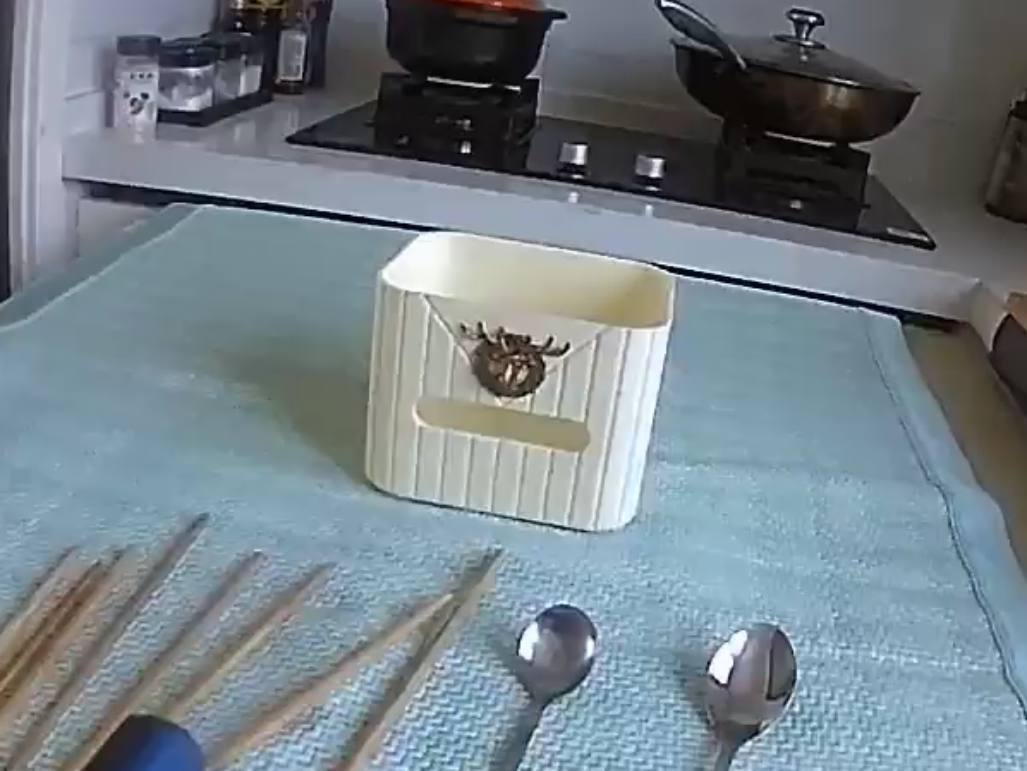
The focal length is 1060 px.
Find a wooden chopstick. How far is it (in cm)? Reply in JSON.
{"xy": [466, 596], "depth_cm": 51.3}
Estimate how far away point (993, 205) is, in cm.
148.7
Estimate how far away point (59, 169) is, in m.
1.055
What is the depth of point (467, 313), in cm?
55.0
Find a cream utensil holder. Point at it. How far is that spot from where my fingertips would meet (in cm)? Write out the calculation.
Where the fingertips would meet: at (644, 699), depth ≈ 12.9 cm
Cream utensil holder: at (514, 363), depth ≈ 55.9 cm
Forward = object depth - fingertip depth = 55.9 - 12.9 = 43.0 cm
Right of the fingertips ≈ -6.6 cm
Down from the fingertips ≈ -6.1 cm
Straight-line distance = √(forward² + right² + down²) = √(43.0² + (-6.6)² + (-6.1)²) = 43.9 cm
